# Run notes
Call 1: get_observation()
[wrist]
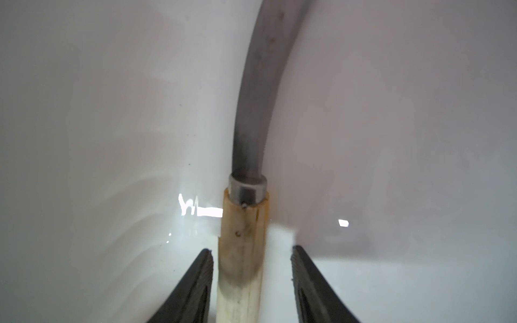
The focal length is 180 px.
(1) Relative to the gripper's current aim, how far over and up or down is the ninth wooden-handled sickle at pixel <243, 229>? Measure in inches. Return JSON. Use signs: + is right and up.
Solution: {"right_in": -0.2, "up_in": 1.3}
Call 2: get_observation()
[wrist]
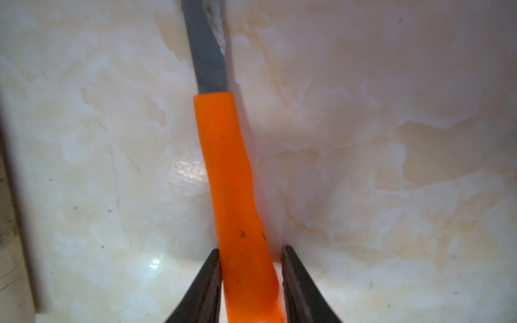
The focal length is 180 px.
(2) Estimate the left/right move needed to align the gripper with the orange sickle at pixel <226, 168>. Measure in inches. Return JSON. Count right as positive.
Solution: {"right_in": -0.5}
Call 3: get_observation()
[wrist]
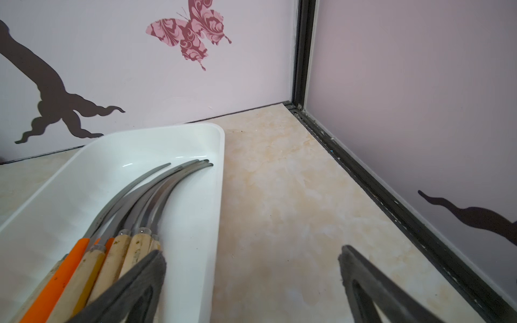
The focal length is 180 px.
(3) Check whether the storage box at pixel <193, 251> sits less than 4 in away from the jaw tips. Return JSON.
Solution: {"result": false}
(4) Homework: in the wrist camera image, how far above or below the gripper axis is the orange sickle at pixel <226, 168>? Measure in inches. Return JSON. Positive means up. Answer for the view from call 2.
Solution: {"up_in": 2.0}
